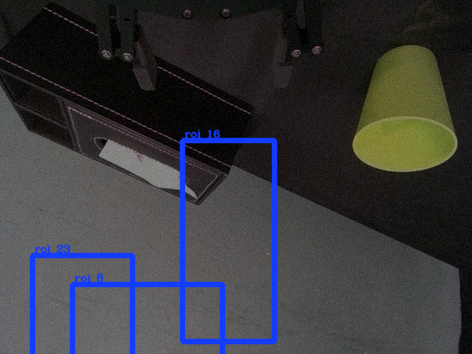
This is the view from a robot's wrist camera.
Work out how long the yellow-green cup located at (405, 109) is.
9.5 cm.
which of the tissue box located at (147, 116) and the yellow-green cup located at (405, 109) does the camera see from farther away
The tissue box.
